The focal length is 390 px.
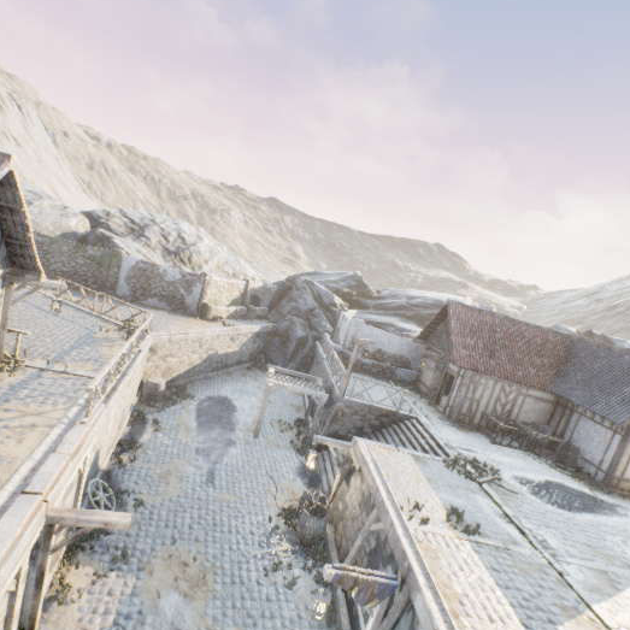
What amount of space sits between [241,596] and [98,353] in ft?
34.3

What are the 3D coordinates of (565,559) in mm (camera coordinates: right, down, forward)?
(6689, 6580, 10098)

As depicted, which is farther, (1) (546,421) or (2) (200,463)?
(1) (546,421)

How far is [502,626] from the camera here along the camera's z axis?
23.4 feet

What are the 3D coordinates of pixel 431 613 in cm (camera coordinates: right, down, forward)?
(215, 554, 684)

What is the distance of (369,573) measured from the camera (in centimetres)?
783

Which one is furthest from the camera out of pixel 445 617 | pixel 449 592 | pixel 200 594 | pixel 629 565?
pixel 629 565

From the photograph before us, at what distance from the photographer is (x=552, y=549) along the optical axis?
34.1 feet

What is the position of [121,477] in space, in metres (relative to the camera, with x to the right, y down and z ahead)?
(-6.87, 5.79, 13.09)

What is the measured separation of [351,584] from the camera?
756 centimetres

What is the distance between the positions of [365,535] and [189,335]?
51.0ft

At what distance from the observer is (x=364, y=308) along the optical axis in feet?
133

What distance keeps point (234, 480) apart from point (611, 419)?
51.8 feet

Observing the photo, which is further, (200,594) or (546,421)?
(546,421)

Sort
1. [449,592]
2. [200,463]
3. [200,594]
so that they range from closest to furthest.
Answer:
1. [449,592]
2. [200,594]
3. [200,463]

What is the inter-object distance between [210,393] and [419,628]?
58.9 ft

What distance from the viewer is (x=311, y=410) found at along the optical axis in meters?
21.9

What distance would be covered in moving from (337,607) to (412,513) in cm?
326

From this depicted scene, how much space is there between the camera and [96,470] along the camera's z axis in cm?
1220

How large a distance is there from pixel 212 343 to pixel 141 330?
29.7 feet

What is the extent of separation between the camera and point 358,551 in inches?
420

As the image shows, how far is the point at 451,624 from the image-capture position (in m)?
6.73

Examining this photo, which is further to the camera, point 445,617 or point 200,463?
point 200,463
